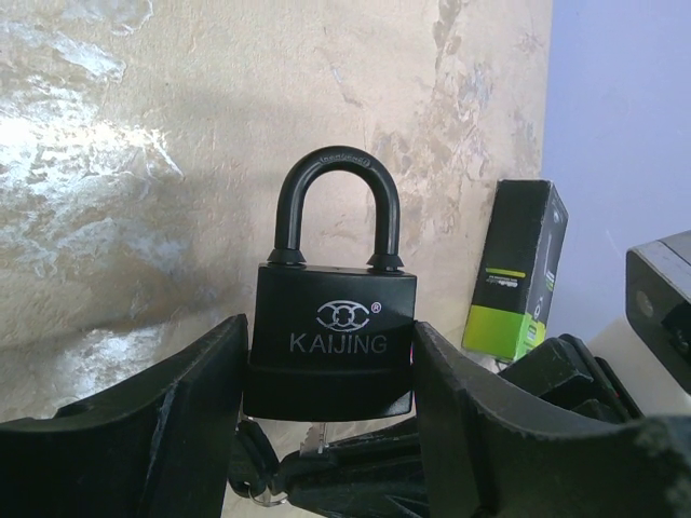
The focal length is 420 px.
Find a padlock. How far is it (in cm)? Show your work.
Pixel: (329, 355)
Edge pixels: (326, 421), (337, 146)
Span in the image = √((337 - 326)² + (421 - 146)²) = 275 px
True span ≈ 9.0 cm
Depth = focal length · true span / span in the image = 420 · 9.0 / 275 = 13.7 cm
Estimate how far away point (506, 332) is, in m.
0.40
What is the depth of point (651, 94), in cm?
52.2
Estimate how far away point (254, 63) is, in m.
0.19
